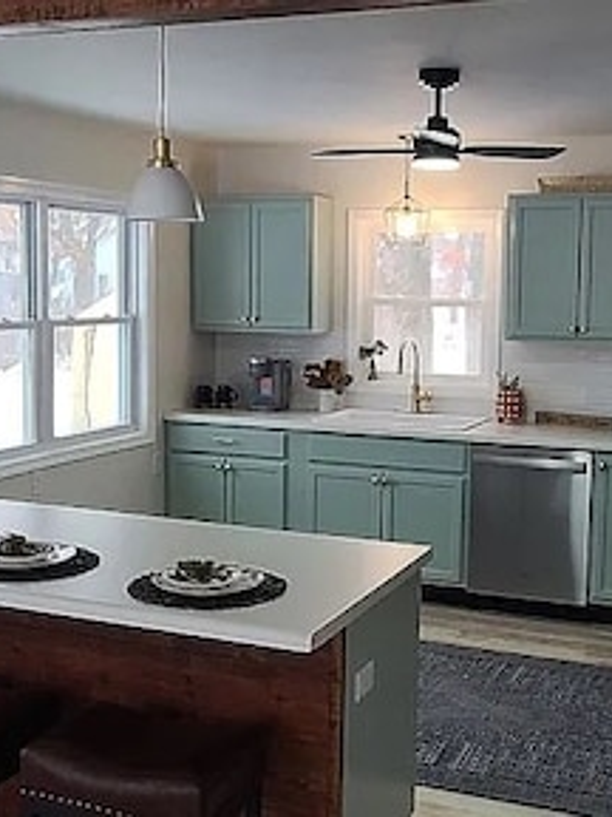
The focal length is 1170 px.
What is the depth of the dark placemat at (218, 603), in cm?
270.3
